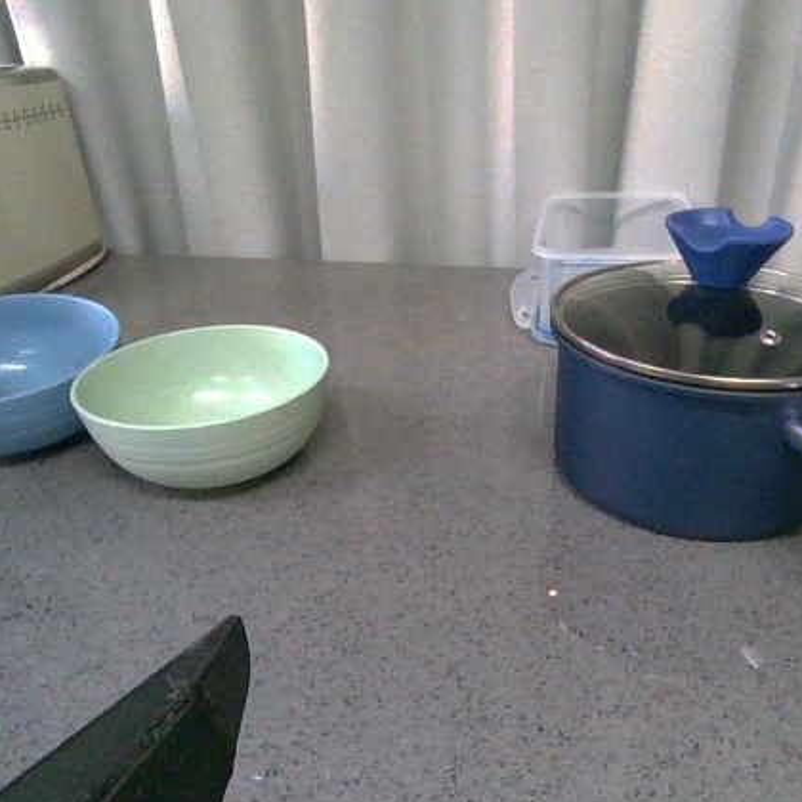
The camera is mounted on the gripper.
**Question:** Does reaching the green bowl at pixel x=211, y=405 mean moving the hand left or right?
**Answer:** Left

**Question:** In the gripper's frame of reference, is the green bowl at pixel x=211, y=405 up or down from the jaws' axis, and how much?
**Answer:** 5.3 inches down

